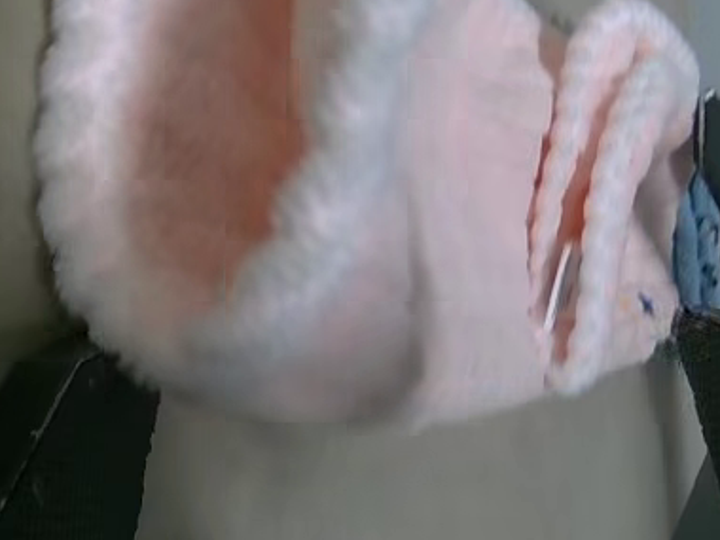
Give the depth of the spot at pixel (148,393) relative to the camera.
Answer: 8.6 cm
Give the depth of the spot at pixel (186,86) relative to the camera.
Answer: 8.3 cm
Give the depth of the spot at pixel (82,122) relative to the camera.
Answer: 7.7 cm
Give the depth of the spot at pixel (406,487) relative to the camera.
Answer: 15.5 cm
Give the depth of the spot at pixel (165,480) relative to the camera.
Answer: 9.7 cm
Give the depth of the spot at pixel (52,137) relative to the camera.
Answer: 7.7 cm
